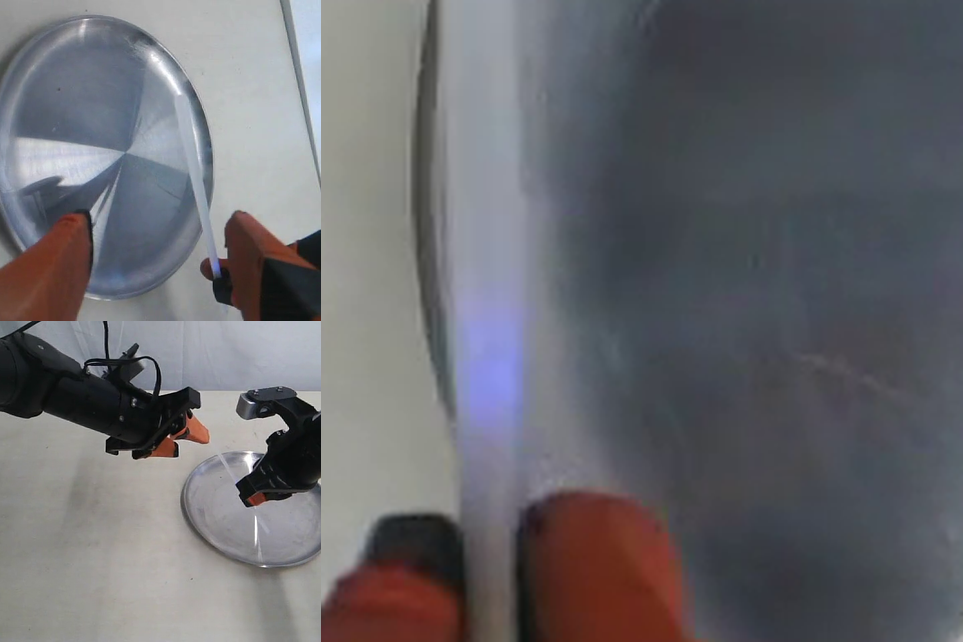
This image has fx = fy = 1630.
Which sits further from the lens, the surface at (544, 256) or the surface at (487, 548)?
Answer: the surface at (544, 256)
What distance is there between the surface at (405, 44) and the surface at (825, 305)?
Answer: approximately 7.8 cm
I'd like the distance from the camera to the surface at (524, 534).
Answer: approximately 11.0 cm
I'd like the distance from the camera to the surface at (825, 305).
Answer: approximately 24.5 cm
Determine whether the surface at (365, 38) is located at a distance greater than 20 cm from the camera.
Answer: yes
